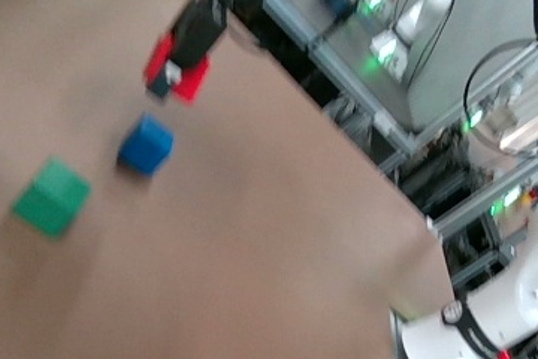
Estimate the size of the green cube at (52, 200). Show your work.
Real span: about 6.8 cm
Edge pixels: (33, 225), (74, 172)
Apparent span = sqrt((74 - 33)^2 + (225 - 172)^2) = 67 px
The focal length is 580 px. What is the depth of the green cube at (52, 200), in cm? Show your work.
Depth = focal length * real span / apparent span = 580 * 6.8 / 67 = 58.9 cm
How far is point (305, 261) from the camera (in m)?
0.993
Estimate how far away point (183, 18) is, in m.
0.647
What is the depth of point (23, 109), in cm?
67.2
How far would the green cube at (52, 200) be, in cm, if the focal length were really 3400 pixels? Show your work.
Depth = focal length * real span / apparent span = 3400 * 6.8 / 67 = 345.1 cm
